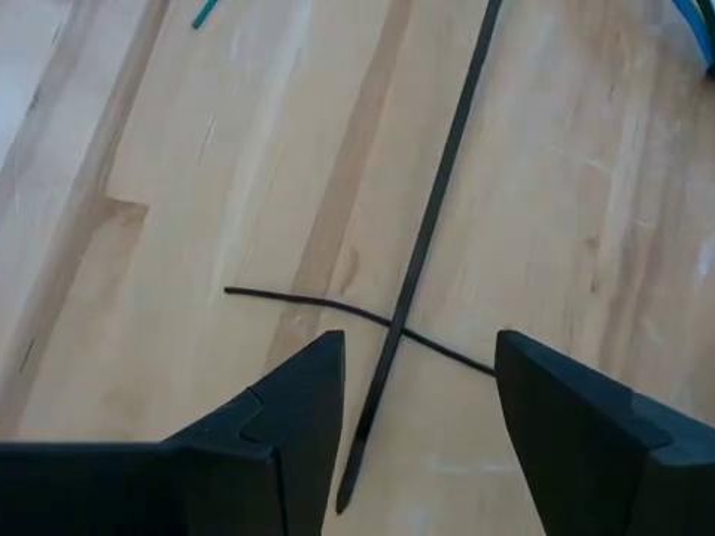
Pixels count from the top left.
[request] Depth-wise, which is further back, the point at (709, 216) or the point at (198, 332)? Reply in plain English.
[reply] The point at (198, 332), I'd say.
[request] i need the depth for the point at (487, 233)
In cm, please. Reply in plain English.
[reply] 17.2 cm.
[request] If I'm looking through this camera, how far away is the point at (566, 48), in cm? Reply in plain English.
[reply] Somewhere near 18.3 cm.
[request] Need depth of the point at (164, 154) from the camera. In cm, please. Reply in plain English.
[reply] Its depth is about 21.0 cm.
[request] What's the depth to the point at (529, 346), in cm? Reply in plain English.
[reply] Close to 9.5 cm.
[request] What is the distance between the camera and the point at (422, 112), in cm? Reply in plain English.
[reply] I'd say 18.9 cm.
